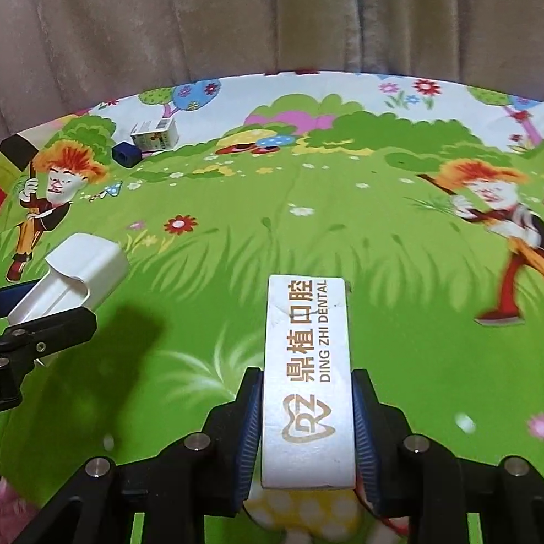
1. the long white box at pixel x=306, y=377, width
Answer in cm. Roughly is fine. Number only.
3
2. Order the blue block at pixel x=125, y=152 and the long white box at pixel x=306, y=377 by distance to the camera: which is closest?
long white box
